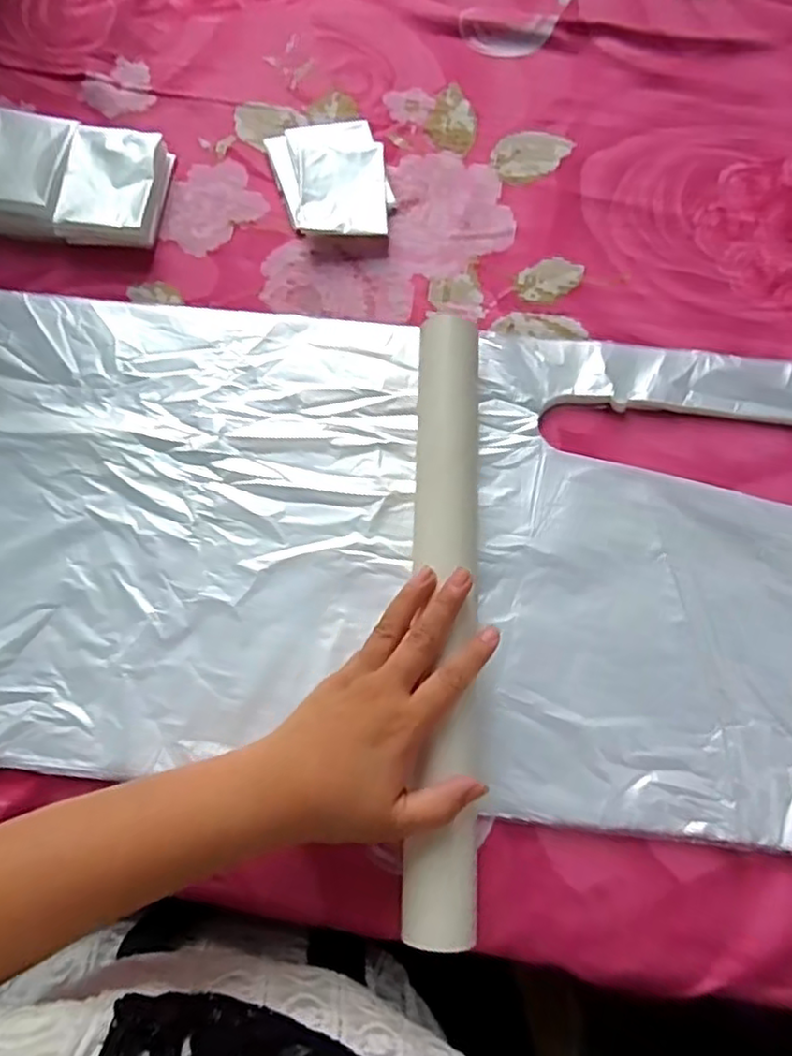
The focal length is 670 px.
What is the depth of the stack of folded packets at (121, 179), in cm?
49.7
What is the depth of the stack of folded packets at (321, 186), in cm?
50.9
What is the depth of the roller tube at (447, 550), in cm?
39.8
